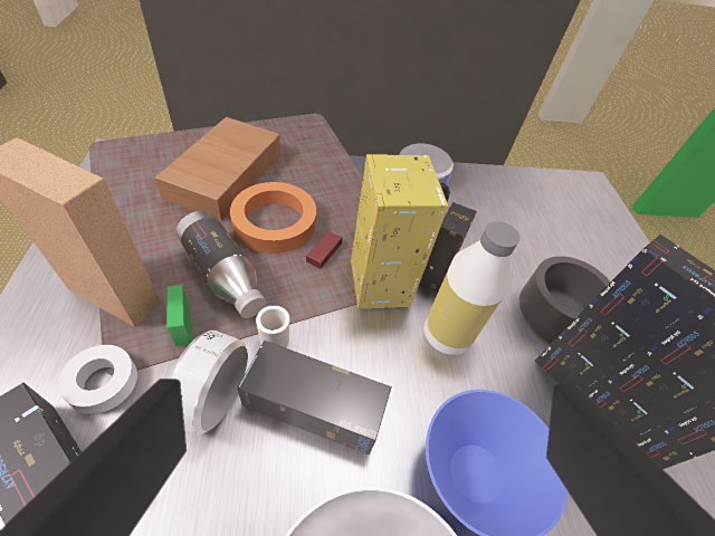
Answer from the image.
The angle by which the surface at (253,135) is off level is 0 deg.
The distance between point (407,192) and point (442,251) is 11.6cm.
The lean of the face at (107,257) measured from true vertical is 0 deg.
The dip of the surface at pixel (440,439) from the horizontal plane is 57 deg.
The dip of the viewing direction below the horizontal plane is 50 deg.
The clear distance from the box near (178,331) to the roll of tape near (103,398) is 4.0cm.
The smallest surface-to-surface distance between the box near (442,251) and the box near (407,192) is 1.8cm.
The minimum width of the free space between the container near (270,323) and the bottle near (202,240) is 1.7cm.
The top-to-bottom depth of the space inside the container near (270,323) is 3.8cm.
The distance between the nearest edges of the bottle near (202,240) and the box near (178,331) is 2.4cm.
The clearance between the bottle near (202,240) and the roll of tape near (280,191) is 1.5cm.
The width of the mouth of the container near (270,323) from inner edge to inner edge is 2.5cm.
